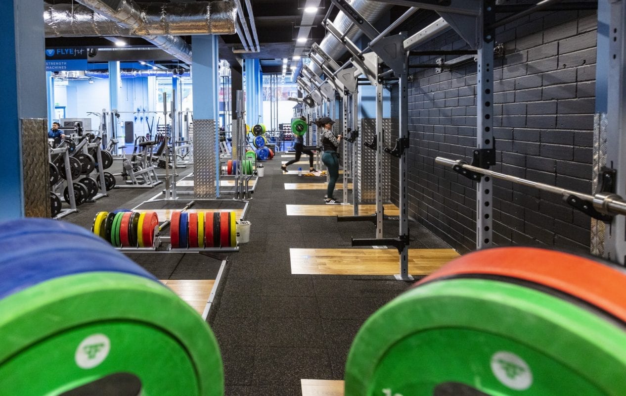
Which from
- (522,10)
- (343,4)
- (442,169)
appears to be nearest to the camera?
(522,10)

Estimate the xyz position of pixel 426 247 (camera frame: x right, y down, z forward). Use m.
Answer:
(1.23, 0.53, 5.42)

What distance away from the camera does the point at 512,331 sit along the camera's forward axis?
765mm

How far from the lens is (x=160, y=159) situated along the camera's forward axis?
13.2 m

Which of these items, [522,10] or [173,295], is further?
[522,10]

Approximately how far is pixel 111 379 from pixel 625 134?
1.74 meters

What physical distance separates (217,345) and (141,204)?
778 cm

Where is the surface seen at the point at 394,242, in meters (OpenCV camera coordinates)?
(0.70, 0.38, 4.29)

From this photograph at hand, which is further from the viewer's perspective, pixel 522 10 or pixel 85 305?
pixel 522 10

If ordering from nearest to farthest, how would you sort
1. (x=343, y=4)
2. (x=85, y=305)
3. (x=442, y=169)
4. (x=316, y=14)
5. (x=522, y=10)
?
1. (x=85, y=305)
2. (x=522, y=10)
3. (x=343, y=4)
4. (x=442, y=169)
5. (x=316, y=14)

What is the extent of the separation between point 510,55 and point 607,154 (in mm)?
2294

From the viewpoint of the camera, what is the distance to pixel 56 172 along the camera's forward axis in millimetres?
7336

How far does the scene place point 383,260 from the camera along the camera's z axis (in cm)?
496

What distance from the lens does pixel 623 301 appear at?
29.8 inches

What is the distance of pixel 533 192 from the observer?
3.54 m

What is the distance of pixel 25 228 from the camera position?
1.00m

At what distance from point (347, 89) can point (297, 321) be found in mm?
4679

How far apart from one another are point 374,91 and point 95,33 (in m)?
4.45

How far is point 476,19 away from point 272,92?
24.4m

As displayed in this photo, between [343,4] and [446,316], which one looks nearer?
[446,316]

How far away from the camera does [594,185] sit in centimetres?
249

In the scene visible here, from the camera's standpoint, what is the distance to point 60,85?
27719 mm

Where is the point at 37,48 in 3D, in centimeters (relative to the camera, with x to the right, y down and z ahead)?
(-164, -89, 298)
